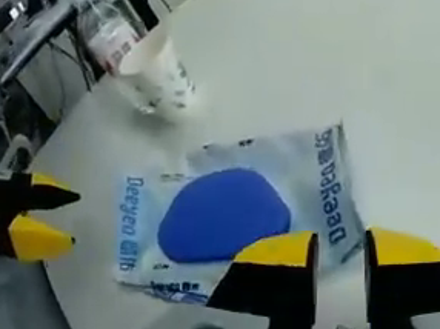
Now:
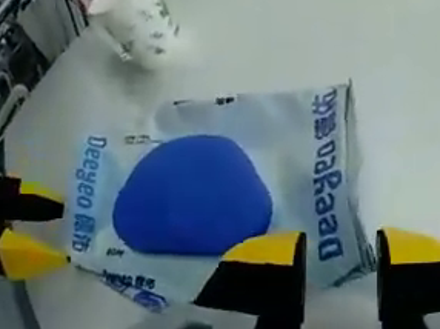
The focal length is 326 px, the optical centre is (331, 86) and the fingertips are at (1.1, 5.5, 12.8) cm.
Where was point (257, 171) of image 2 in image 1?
[278, 192]
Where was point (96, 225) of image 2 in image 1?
[141, 248]
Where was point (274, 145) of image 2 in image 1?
[288, 171]
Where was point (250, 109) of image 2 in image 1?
[266, 148]
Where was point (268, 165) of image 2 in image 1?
[285, 186]
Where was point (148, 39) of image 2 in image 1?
[172, 96]
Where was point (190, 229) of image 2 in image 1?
[228, 239]
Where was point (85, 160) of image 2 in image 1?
[126, 197]
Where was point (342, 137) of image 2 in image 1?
[339, 160]
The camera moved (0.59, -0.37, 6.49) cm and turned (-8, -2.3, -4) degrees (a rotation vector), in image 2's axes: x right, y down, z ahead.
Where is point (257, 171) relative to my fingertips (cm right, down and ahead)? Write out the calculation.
Same point in image 1: (278, 192)
Lens distortion: too large to triangulate
Depth ≈ 16.2 cm
Right of the camera ≈ -3.8 cm
Down from the camera ≈ 4.4 cm
Offset = (right, down, depth) − fingertips = (-3.8, 4.4, 16.2) − (1.1, 5.5, 12.8) = (-4.9, -1.1, 3.4) cm
Between the fingers? no
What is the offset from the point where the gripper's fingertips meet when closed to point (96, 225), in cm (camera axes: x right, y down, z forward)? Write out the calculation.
Same point in image 1: (141, 248)
Lens distortion: too large to triangulate
Depth ≈ 16.1 cm
Right of the camera ≈ -15.8 cm
Down from the camera ≈ 9.4 cm
Offset = (right, down, depth) − fingertips = (-15.8, 9.4, 16.1) − (1.1, 5.5, 12.8) = (-16.9, 3.9, 3.3) cm
Between the fingers? no
